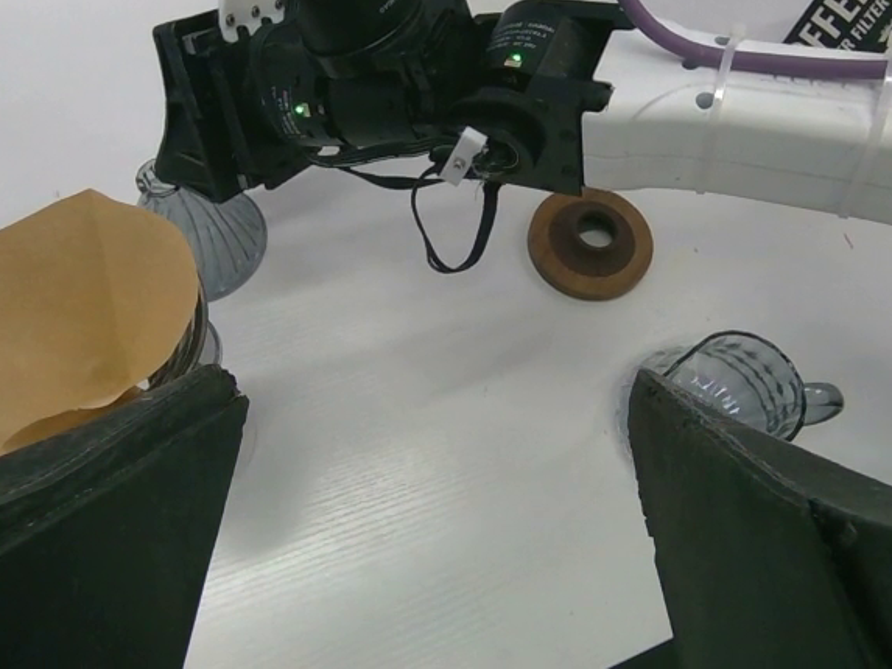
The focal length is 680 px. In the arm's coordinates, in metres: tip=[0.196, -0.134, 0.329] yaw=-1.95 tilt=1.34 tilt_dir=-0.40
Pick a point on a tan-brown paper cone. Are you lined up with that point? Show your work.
Tan-brown paper cone: at (42, 318)
Going straight down, the gripper lands at: (404, 545)
Error right in the picture: about -0.159 m
Error up in the picture: about 0.066 m
Picture right, in the arm's axes = (cos(yaw), sin(yaw)) = (cos(-1.95), sin(-1.95)) = (-0.370, -0.929)
Picture up, in the arm's axes = (-sin(yaw), cos(yaw)) = (0.929, -0.370)
Move = error right * picture right + error up * picture up = -0.159 * (-0.370, -0.929) + 0.066 * (0.929, -0.370) = (0.120, 0.123) m
New position = tip + move = (0.196, -0.134) + (0.120, 0.123) = (0.316, -0.011) m
Distance to move = sqrt(0.120^2 + 0.123^2) = 0.172 m
Lined up (within 0.02 m)? 0.172 >= 0.02, so no
